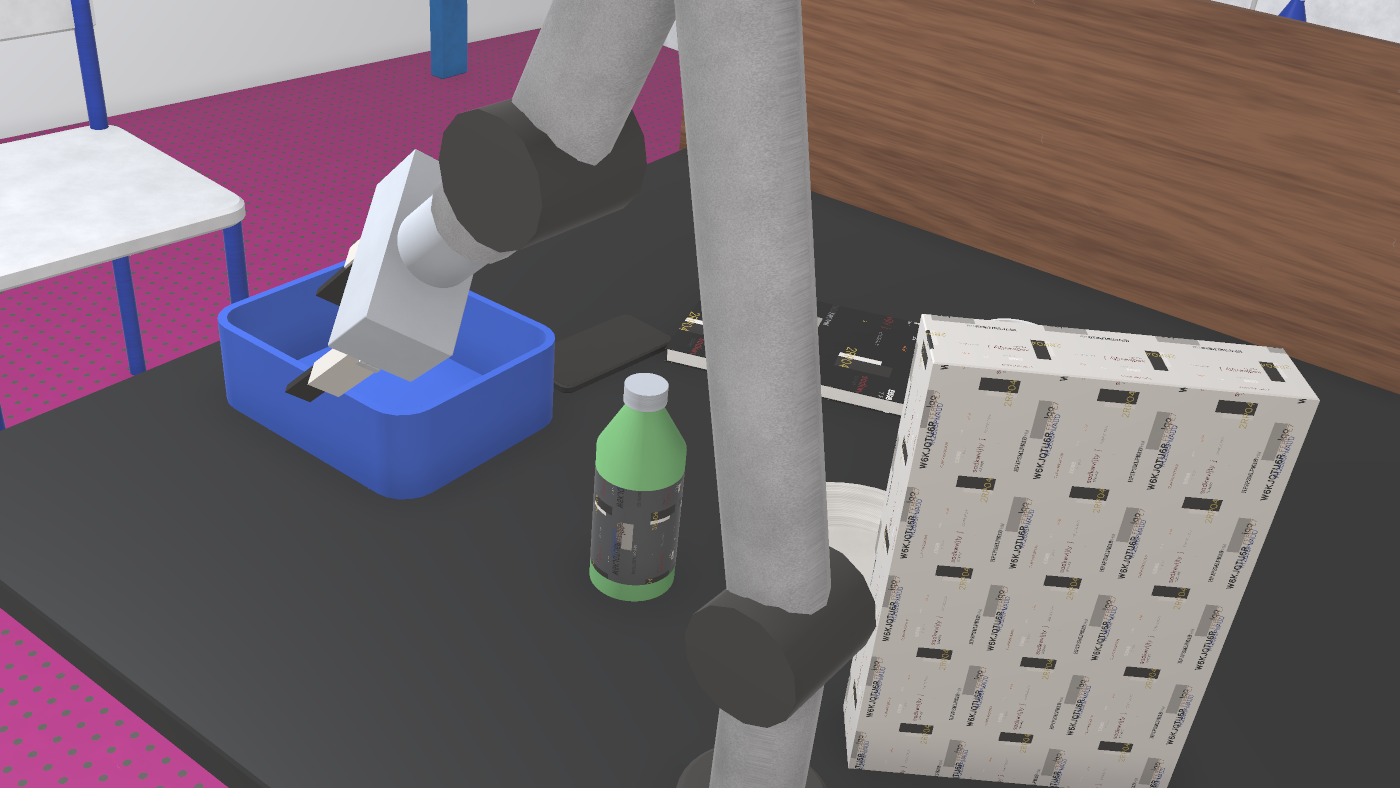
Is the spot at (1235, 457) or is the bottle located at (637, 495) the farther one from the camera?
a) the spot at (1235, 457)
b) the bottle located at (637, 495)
b

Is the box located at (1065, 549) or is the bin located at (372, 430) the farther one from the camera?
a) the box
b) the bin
b

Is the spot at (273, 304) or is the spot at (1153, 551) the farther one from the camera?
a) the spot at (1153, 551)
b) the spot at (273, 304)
b

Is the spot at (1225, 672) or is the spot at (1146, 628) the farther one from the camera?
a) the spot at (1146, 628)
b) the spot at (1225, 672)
b

